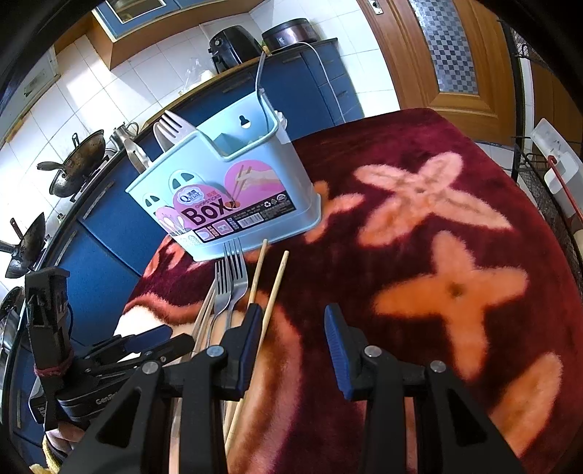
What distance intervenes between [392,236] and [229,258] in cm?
17.2

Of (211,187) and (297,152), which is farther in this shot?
(297,152)

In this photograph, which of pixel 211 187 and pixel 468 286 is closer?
pixel 468 286

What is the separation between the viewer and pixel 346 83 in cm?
111.7

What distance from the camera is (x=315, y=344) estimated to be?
14.1 cm

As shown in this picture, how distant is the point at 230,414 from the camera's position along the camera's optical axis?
0.129m

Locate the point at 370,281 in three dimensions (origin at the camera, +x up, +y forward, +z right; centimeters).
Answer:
(-2.0, 15.3, 5.6)

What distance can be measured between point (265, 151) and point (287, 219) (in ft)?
0.246

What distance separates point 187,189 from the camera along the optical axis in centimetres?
19.5

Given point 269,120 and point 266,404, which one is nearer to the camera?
point 266,404

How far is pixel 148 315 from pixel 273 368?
0.705 ft

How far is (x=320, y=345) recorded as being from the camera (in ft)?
0.455

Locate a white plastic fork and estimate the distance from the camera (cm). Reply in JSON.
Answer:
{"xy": [171, 127], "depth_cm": 15.0}

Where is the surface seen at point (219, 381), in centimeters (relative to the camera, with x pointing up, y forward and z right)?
(-4.4, 6.5, -2.5)

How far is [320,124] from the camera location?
107.0 cm

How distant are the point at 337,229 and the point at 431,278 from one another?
102 mm

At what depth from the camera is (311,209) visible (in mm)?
223

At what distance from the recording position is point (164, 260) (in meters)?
0.348
